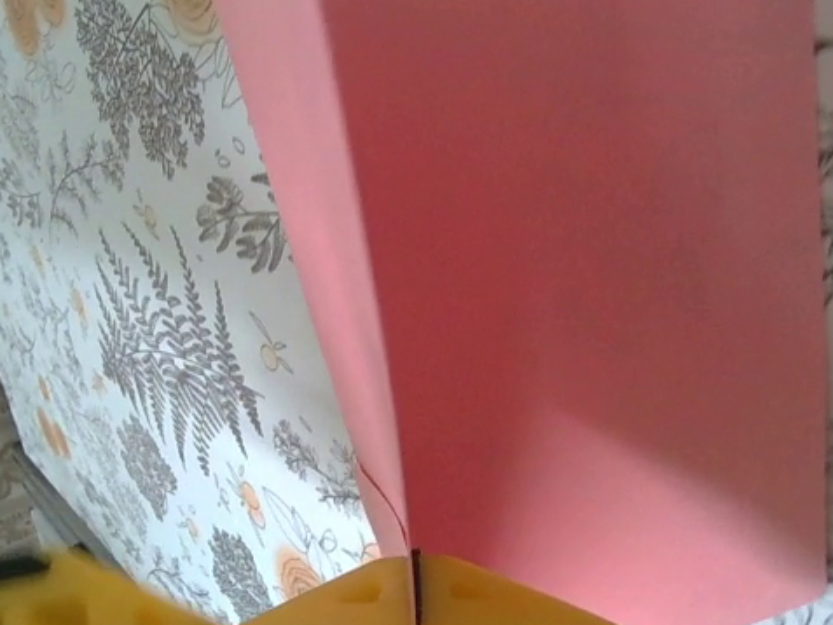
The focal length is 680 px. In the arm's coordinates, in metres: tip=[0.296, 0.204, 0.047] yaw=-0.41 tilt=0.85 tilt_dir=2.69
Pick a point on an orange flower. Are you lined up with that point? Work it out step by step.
Orange flower: at (20, 2)
Spot straight below the gripper: (565, 487)
Offset right in the image ≈ -0.262 m
Offset up in the image ≈ 0.087 m
Image right, in the arm's axes = (cos(yaw), sin(yaw)) = (cos(-0.41), sin(-0.41)) = (0.917, -0.399)
Image up, in the arm's axes = (-sin(yaw), cos(yaw)) = (0.399, 0.917)
Move = offset right * image right + offset up * image up = -0.262 * (0.917, -0.399) + 0.087 * (0.399, 0.917) = (-0.206, 0.184) m
Target = tip + move = (0.296, 0.204) + (-0.206, 0.184) = (0.090, 0.388) m
Length of the move = sqrt((-0.206)^2 + 0.184^2) = 0.276 m
Lined up (within 0.02 m)? 0.276 >= 0.02, so no
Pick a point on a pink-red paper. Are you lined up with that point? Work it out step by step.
Pink-red paper: at (531, 121)
Spot straight below the gripper: (565, 487)
Offset right in the image ≈ -0.008 m
Offset up in the image ≈ 0.059 m
Image right, in the arm's axes = (cos(yaw), sin(yaw)) = (cos(-0.41), sin(-0.41)) = (0.917, -0.399)
Image up, in the arm's axes = (-sin(yaw), cos(yaw)) = (0.399, 0.917)
Move = offset right * image right + offset up * image up = -0.008 * (0.917, -0.399) + 0.059 * (0.399, 0.917) = (0.016, 0.057) m
Target = tip + move = (0.296, 0.204) + (0.016, 0.057) = (0.312, 0.261) m
Length of the move = sqrt(0.016^2 + 0.057^2) = 0.059 m
Lined up (within 0.02 m)? 0.059 >= 0.02, so no
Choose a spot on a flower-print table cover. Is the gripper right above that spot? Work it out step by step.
Flower-print table cover: at (58, 42)
Spot straight below the gripper: (565, 487)
Offset right in the image ≈ -0.225 m
Offset up in the image ≈ 0.071 m
Image right, in the arm's axes = (cos(yaw), sin(yaw)) = (cos(-0.41), sin(-0.41)) = (0.917, -0.399)
Image up, in the arm's axes = (-sin(yaw), cos(yaw)) = (0.399, 0.917)
Move = offset right * image right + offset up * image up = -0.225 * (0.917, -0.399) + 0.071 * (0.399, 0.917) = (-0.178, 0.155) m
Target = tip + move = (0.296, 0.204) + (-0.178, 0.155) = (0.118, 0.359) m
Length of the move = sqrt((-0.178)^2 + 0.155^2) = 0.236 m
Lined up (within 0.02 m)? 0.236 >= 0.02, so no
